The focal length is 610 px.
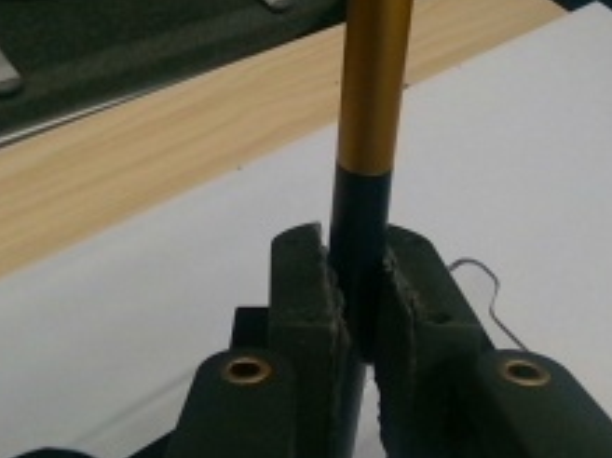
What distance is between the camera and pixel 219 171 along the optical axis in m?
0.37

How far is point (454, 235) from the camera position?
34.6 centimetres

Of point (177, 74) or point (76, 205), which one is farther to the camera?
point (177, 74)

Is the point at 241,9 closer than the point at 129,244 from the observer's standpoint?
No

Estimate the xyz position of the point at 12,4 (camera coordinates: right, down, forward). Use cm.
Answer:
(-67.9, -52.0, 138.8)

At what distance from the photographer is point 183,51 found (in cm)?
140.2

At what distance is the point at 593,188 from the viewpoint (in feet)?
1.29

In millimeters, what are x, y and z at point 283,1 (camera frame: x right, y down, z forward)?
(-59, -582, 1557)

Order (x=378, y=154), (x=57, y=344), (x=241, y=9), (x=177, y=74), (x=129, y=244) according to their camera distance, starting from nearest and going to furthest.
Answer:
(x=378, y=154), (x=57, y=344), (x=129, y=244), (x=177, y=74), (x=241, y=9)

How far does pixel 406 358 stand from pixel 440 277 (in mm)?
16

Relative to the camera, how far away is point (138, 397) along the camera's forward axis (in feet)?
0.85

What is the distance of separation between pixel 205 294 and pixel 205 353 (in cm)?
3.1

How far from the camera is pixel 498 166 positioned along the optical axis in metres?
0.39

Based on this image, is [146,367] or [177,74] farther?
[177,74]

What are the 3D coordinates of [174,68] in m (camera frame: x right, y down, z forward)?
(-0.297, -0.361, 1.365)

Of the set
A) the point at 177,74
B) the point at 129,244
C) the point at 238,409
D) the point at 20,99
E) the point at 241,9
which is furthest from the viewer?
the point at 241,9

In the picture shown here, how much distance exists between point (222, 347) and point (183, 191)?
0.11 meters

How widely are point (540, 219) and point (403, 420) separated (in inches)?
12.36

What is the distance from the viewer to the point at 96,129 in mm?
374

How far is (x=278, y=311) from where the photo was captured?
0.08 m

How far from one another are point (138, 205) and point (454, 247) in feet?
0.59

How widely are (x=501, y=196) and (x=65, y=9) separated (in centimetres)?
133.7

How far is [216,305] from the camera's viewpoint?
11.50 inches
